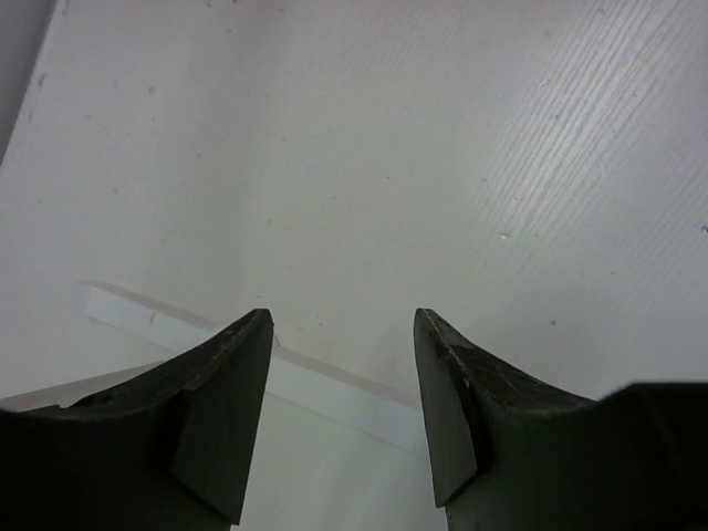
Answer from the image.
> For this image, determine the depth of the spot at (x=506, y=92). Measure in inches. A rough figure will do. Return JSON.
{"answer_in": 11}
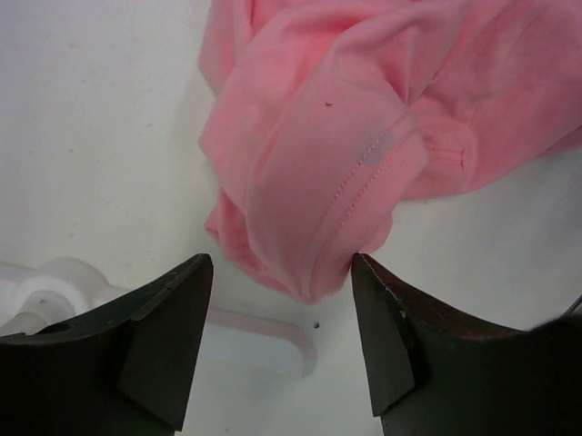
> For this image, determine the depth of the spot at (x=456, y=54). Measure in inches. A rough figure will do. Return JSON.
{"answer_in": 7}
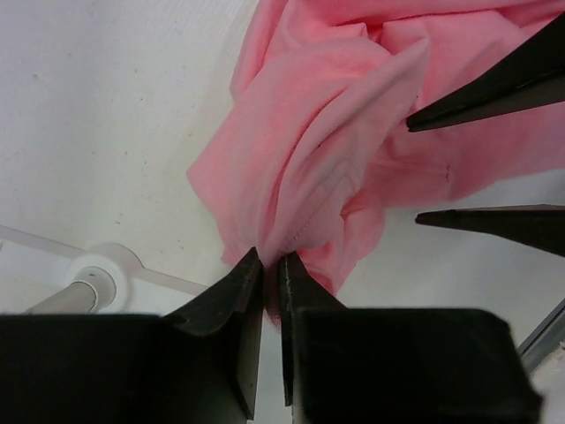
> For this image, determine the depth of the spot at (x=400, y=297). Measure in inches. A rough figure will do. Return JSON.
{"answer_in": 11}
